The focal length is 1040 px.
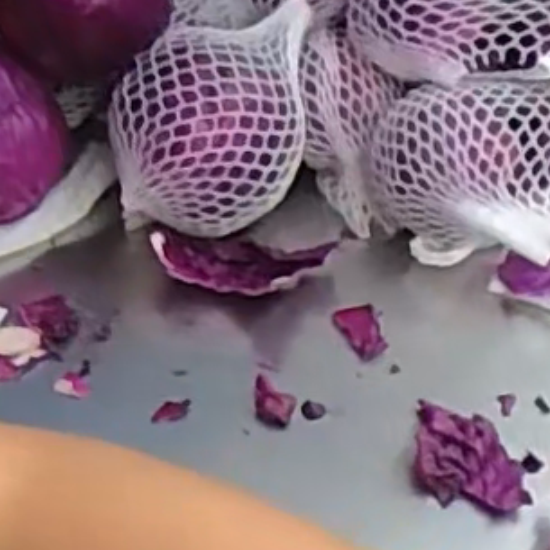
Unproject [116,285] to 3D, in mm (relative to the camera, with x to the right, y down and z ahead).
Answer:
(-116, 8, 767)

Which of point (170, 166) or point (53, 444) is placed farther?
point (170, 166)

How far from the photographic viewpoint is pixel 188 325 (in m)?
0.723

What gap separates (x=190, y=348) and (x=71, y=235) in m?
0.145

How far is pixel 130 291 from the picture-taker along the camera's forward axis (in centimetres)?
76.1

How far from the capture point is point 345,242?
79.4 cm

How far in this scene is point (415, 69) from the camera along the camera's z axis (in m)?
0.777

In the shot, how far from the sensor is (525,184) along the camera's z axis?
0.752m

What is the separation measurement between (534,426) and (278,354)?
0.173 m

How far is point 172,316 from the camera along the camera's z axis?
74.1 cm

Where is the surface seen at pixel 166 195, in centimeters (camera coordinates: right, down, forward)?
(-7.5, -5.5, 72.1)

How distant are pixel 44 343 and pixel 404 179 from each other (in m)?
0.279

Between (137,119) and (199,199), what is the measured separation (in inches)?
2.72

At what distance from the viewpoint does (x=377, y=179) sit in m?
0.782

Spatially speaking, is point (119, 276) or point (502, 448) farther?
point (119, 276)

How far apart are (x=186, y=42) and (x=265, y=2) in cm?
14.5

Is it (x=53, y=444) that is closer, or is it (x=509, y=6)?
(x=53, y=444)

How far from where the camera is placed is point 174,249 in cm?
75.5

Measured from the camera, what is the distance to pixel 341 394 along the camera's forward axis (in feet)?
2.200

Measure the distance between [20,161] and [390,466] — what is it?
319mm

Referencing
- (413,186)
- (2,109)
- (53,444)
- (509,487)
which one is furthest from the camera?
(413,186)

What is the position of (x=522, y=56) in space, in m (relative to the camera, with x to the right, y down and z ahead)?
(0.183, -0.162, 0.765)

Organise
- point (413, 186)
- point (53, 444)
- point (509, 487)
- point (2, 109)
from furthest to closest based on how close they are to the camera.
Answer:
1. point (413, 186)
2. point (2, 109)
3. point (509, 487)
4. point (53, 444)
